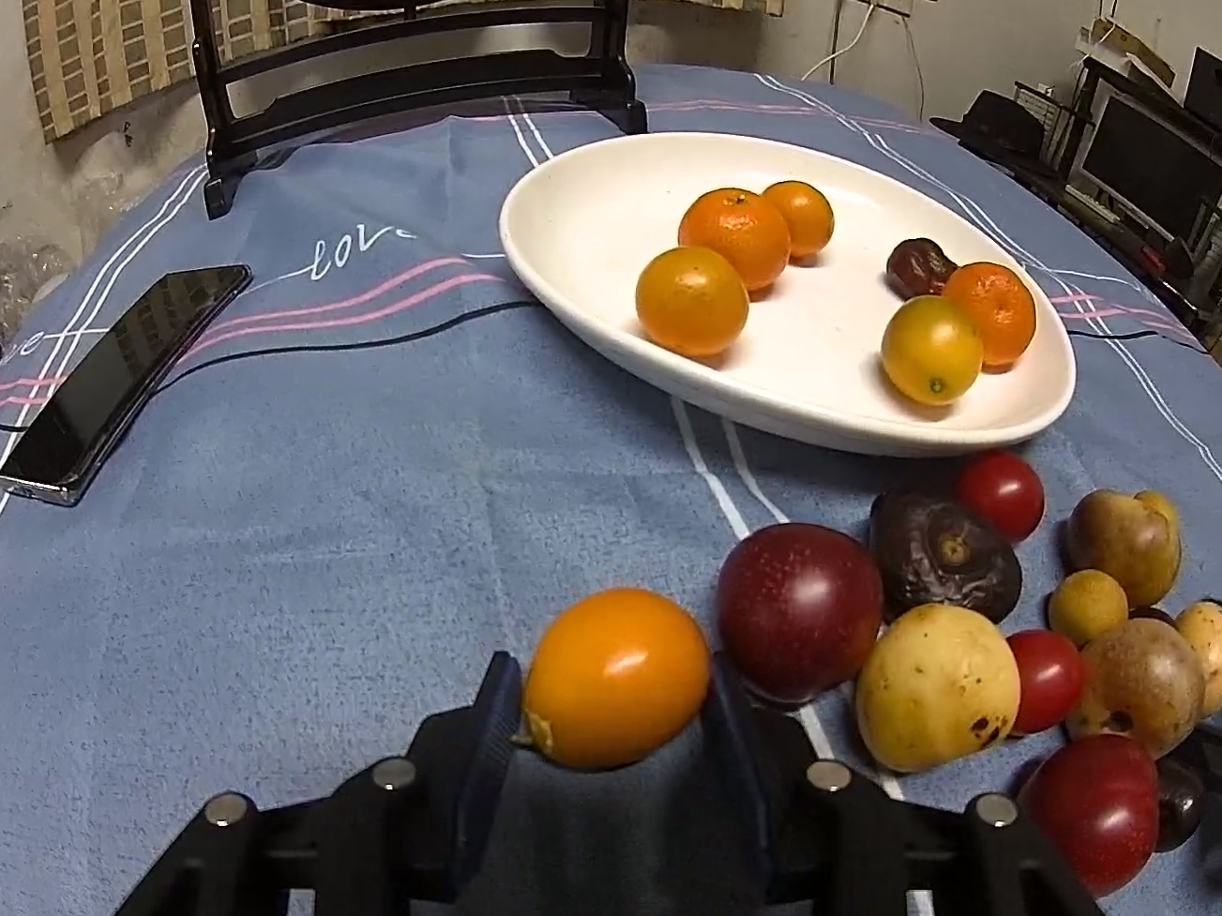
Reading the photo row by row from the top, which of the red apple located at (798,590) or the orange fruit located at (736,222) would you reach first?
the orange fruit

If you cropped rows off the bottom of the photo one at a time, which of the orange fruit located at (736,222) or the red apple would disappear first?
the red apple

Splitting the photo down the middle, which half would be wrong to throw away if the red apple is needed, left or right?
right

